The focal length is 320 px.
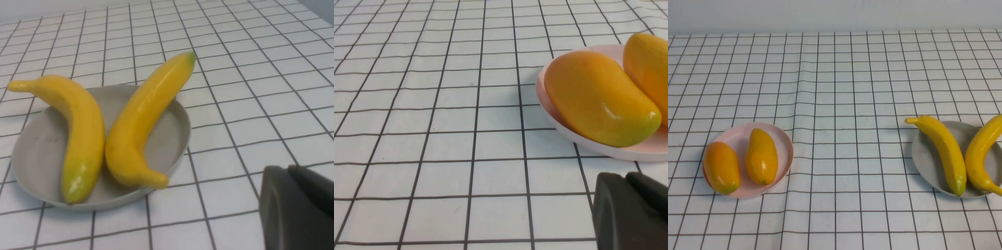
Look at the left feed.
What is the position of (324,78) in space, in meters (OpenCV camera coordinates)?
(0.202, -0.068, 0.408)

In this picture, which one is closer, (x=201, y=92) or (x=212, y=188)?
(x=212, y=188)

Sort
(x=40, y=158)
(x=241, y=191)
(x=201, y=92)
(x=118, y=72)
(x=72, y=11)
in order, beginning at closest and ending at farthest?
1. (x=241, y=191)
2. (x=40, y=158)
3. (x=201, y=92)
4. (x=118, y=72)
5. (x=72, y=11)

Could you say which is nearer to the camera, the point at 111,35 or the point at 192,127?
the point at 192,127

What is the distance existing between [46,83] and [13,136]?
83 mm

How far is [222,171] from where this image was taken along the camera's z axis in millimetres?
307

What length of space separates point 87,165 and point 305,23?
0.449 meters

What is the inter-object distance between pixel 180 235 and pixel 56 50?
0.438 m

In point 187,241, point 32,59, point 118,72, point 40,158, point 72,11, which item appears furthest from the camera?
point 72,11

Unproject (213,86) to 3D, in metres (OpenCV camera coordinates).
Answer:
(0.064, -0.060, 0.423)

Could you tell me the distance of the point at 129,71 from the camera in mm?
481

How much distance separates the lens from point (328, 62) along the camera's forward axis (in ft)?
1.433

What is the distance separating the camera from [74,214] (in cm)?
29.0

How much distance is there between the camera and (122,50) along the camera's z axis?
0.539 metres

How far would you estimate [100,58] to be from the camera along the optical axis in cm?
52.7

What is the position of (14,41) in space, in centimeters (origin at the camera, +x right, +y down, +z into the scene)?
(-29.9, -17.8, 62.7)

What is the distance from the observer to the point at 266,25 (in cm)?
55.0

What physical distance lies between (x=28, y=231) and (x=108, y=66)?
29.4 cm

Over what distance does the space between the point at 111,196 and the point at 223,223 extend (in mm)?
105

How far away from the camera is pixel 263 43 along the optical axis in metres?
0.503

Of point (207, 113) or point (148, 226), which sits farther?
point (207, 113)

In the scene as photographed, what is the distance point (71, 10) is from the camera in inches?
28.10

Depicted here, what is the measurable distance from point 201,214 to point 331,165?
13.3 cm
